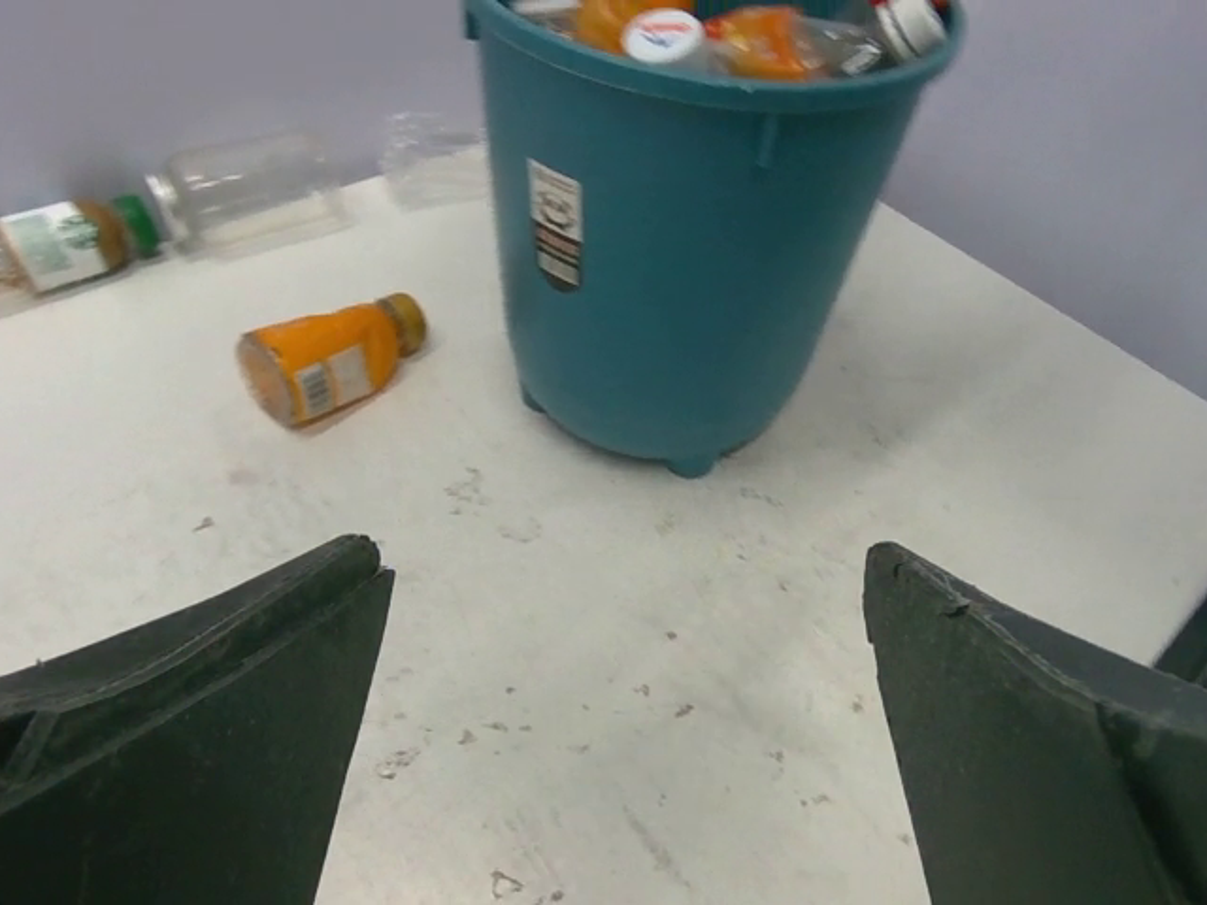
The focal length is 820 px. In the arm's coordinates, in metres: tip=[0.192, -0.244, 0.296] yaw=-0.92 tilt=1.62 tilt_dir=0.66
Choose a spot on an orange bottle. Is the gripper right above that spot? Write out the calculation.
Orange bottle: at (315, 359)
Where the gripper would land: below the image
Gap right in the image ≈ -0.180 m
Gap up in the image ≈ 0.295 m
Image right, in the arm's axes = (cos(yaw), sin(yaw)) = (cos(-0.92), sin(-0.92)) = (0.606, -0.796)
Image up, in the arm's axes = (-sin(yaw), cos(yaw)) = (0.796, 0.606)
Move = gap right * image right + gap up * image up = -0.180 * (0.606, -0.796) + 0.295 * (0.796, 0.606) = (0.126, 0.322) m
Target = tip + move = (0.192, -0.244) + (0.126, 0.322) = (0.318, 0.078) m
Length of the move = sqrt(0.126^2 + 0.322^2) = 0.346 m
Lined up (within 0.02 m)? 0.346 >= 0.02, so no
